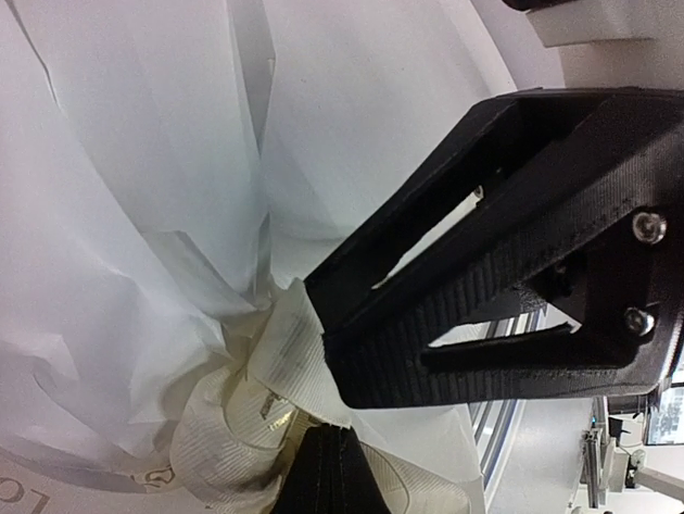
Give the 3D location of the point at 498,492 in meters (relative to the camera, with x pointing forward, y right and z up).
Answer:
(0.274, 0.146, -0.218)

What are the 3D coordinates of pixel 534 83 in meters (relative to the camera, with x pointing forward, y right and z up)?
(0.534, 0.336, 0.299)

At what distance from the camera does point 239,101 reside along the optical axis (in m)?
0.16

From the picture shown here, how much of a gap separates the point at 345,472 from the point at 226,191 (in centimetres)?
12.4

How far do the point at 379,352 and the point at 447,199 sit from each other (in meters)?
0.05

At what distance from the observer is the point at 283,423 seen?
0.09 m

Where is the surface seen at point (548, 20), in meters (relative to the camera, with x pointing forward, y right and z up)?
(0.066, 0.050, 0.056)

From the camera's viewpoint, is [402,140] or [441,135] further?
[441,135]

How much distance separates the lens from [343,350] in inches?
2.48

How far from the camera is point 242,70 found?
0.17 m

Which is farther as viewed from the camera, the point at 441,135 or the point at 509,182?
the point at 441,135

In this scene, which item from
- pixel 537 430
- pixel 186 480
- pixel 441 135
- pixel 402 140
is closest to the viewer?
pixel 186 480

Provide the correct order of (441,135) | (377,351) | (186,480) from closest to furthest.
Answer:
(377,351) < (186,480) < (441,135)

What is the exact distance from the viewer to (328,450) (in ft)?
0.25

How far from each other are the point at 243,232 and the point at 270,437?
93 millimetres

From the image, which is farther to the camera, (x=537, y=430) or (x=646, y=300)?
(x=537, y=430)

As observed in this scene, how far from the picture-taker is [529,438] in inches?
13.24

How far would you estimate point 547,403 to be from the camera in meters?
0.39

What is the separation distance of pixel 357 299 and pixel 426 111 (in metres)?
0.24

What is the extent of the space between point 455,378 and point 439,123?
277 millimetres

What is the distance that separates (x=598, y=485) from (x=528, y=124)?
100.3 centimetres

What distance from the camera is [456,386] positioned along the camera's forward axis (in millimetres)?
66

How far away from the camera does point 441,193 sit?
0.09 meters
